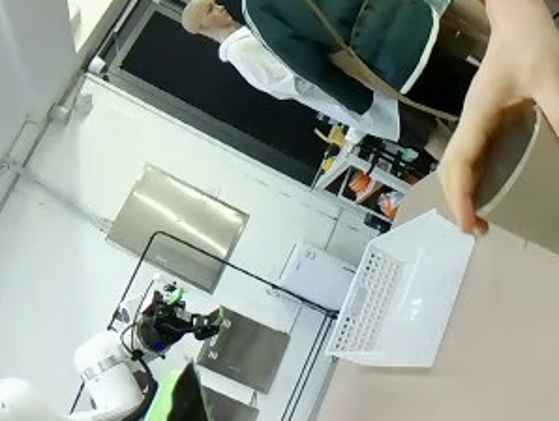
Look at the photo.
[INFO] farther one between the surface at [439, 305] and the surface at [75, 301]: The surface at [75, 301]
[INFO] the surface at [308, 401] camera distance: 4.30 metres
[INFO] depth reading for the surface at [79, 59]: 4.30 metres
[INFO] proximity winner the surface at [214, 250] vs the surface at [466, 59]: The surface at [466, 59]
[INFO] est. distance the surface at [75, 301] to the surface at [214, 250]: 0.96 metres
